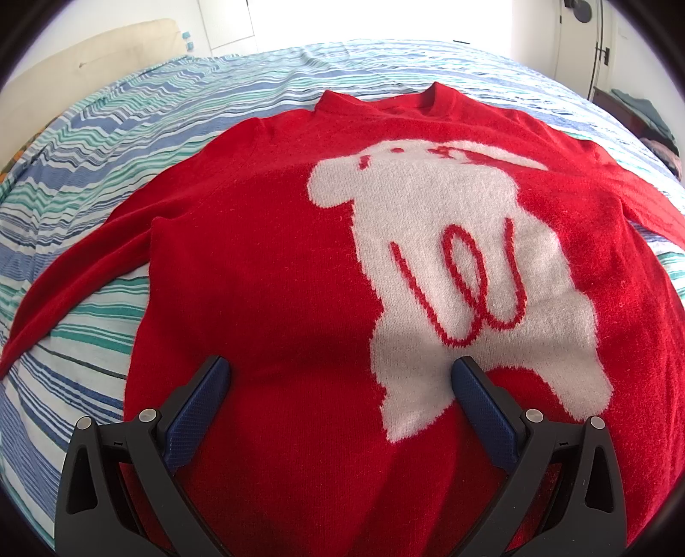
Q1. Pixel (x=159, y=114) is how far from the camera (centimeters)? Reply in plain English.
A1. Roughly 40.5 cm from the viewpoint.

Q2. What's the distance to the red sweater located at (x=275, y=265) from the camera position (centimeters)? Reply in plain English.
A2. The camera is 11.6 cm from the red sweater located at (x=275, y=265).

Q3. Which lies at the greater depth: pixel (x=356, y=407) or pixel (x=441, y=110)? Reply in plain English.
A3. It's pixel (x=441, y=110).

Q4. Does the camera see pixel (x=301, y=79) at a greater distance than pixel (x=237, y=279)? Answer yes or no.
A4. yes

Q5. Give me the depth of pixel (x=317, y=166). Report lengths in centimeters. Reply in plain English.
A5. 15.4 cm.

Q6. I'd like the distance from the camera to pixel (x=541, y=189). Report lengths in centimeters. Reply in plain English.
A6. Estimated at 13.3 cm.

